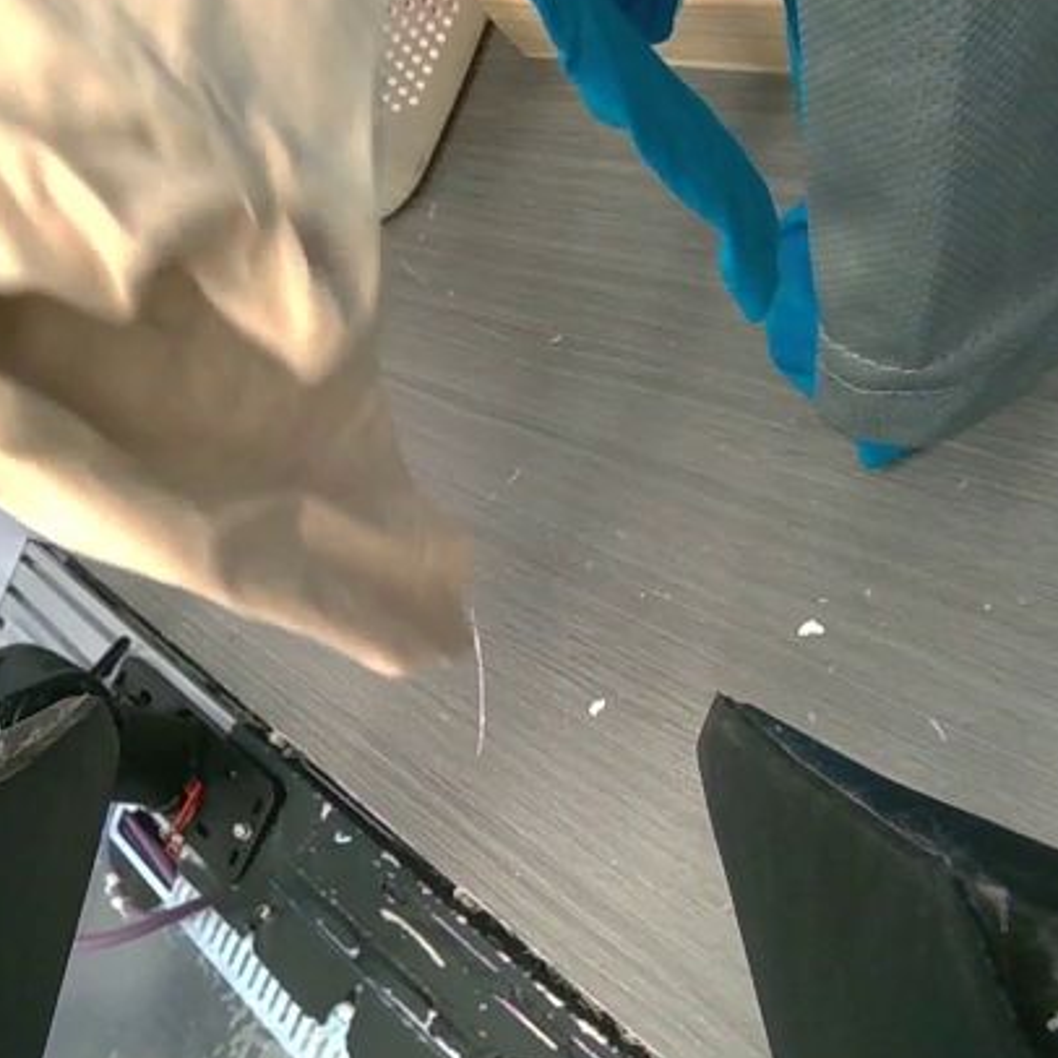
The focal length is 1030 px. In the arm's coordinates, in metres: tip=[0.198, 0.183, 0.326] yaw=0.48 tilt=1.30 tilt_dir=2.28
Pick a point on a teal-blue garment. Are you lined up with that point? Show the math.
Teal-blue garment: at (603, 9)
Spot straight below the gripper: (942, 869)
Offset right in the picture ~ 0.028 m (measured in the arm's xy plane; from this camera angle, the point appears left of the landing spot)
Offset up in the picture ~ 0.143 m
Picture right, in the arm's axes = (cos(yaw), sin(yaw)) = (cos(0.48), sin(0.48)) = (0.887, 0.462)
Picture up, in the arm's axes = (-sin(yaw), cos(yaw)) = (-0.462, 0.887)
Move = offset right * picture right + offset up * picture up = 0.028 * (0.887, 0.462) + 0.143 * (-0.462, 0.887) = (-0.041, 0.140) m
New position = tip + move = (0.198, 0.183) + (-0.041, 0.140) = (0.157, 0.323) m
Length of the move = sqrt((-0.041)**2 + 0.140**2) = 0.146 m
Lined up (within 0.02 m)? 0.146 >= 0.02, so no
